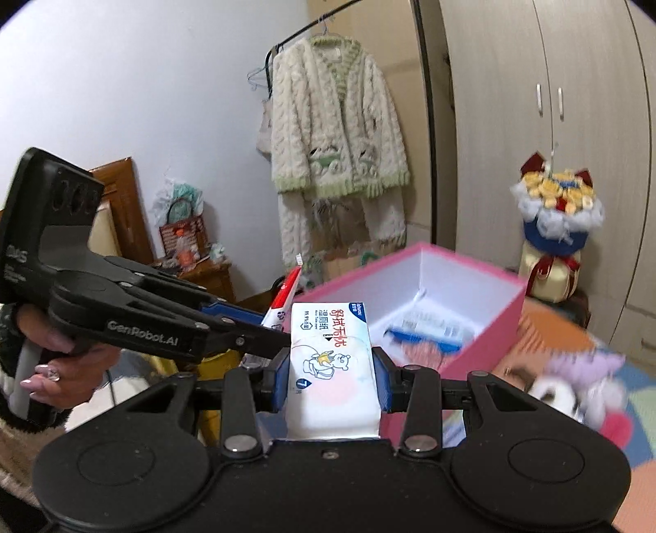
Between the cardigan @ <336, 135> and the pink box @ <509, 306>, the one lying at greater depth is the cardigan.
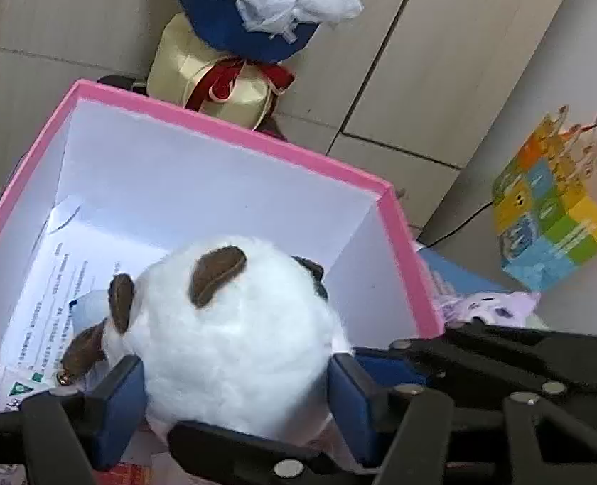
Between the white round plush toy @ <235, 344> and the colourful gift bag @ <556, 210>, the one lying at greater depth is the colourful gift bag.
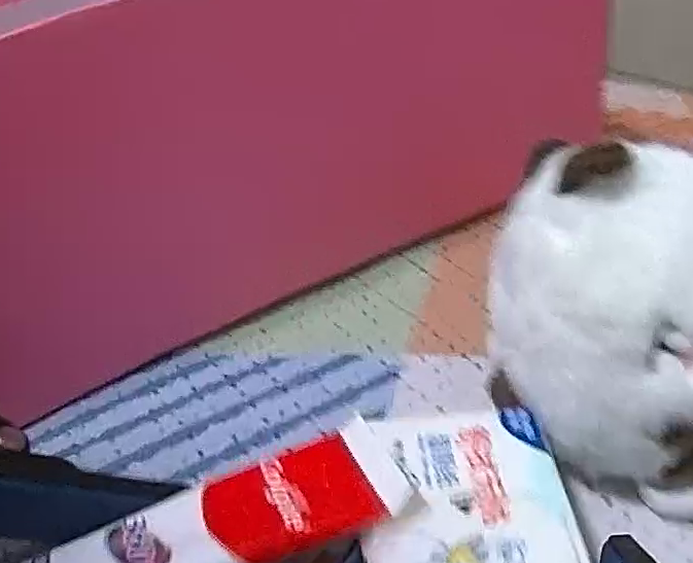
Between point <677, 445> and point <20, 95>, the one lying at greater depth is point <20, 95>.
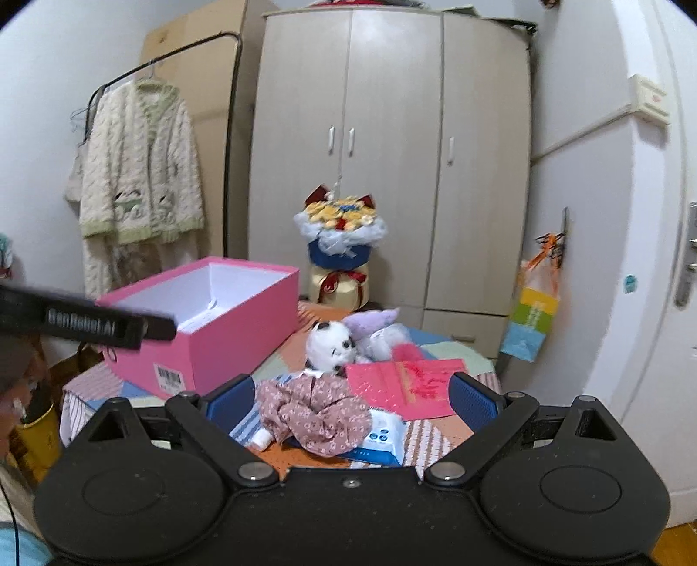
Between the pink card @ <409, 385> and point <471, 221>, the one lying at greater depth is point <471, 221>.
